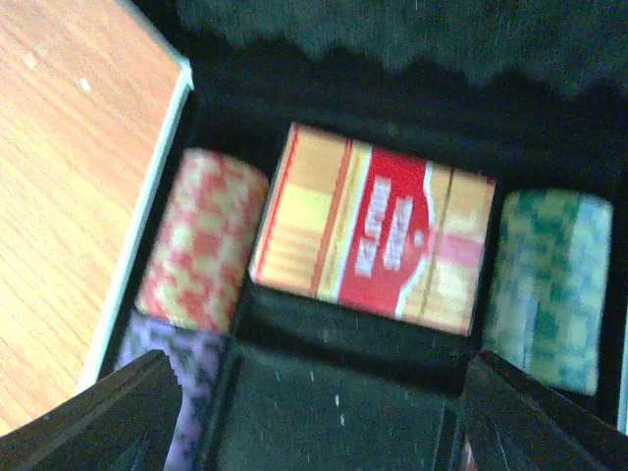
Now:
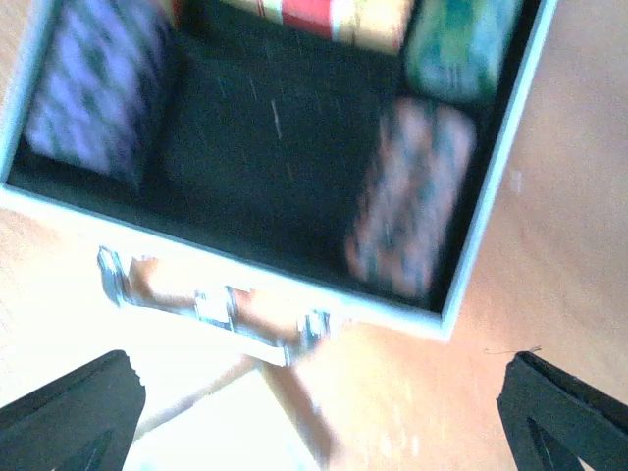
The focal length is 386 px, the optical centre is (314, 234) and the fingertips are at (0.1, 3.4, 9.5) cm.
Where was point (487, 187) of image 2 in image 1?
out of view
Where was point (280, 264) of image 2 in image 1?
out of view
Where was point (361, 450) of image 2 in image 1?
out of view
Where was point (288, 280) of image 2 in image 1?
out of view
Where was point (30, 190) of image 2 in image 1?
out of view
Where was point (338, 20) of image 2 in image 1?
[400, 311]
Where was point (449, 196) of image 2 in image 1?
out of view
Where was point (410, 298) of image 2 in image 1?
out of view
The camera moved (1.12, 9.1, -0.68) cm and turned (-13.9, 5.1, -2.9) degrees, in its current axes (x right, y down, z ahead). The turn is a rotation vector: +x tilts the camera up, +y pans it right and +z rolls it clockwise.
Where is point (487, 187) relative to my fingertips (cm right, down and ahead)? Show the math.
In image 1: out of view, so can't triangulate
Estimated depth ≈ 16.1 cm
Right of the camera = (x − centre x) × depth ÷ focal length = (487 − 314) × 16.1 ÷ 386 = 7.2 cm
Down from the camera = (y − centre y) × depth ÷ focal length = (187 − 234) × 16.1 ÷ 386 = -2.0 cm
From the fingertips = (right, down, depth) − fingertips = (7.2, -2.0, 16.1) − (0.1, 3.4, 9.5) = (7.1, -5.4, 6.6) cm
Would the fingertips close on that exact spot? no
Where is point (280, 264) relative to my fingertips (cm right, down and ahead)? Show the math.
In image 1: out of view, so can't triangulate
Estimated depth ≈ 16.0 cm
Right of the camera = (x − centre x) × depth ÷ focal length = (280 − 314) × 16.0 ÷ 386 = -1.4 cm
Down from the camera = (y − centre y) × depth ÷ focal length = (264 − 234) × 16.0 ÷ 386 = 1.2 cm
From the fingertips = (right, down, depth) − fingertips = (-1.4, 1.2, 16.0) − (0.1, 3.4, 9.5) = (-1.5, -2.2, 6.5) cm
Would the fingertips close on that exact spot? no
